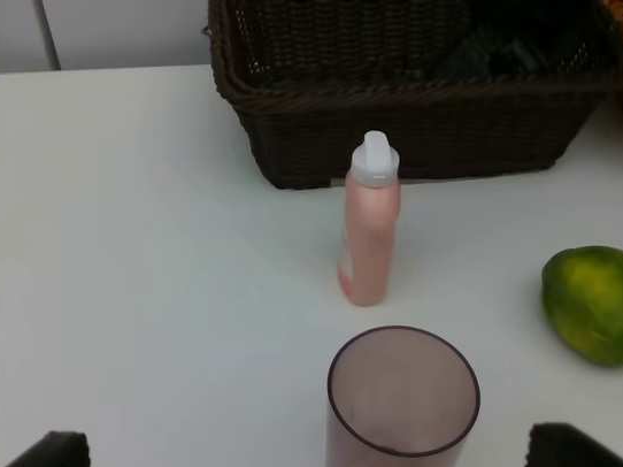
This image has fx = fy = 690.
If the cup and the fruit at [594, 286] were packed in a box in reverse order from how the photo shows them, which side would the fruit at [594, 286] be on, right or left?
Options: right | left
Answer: left
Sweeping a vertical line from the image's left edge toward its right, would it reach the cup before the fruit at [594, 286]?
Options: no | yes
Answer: yes
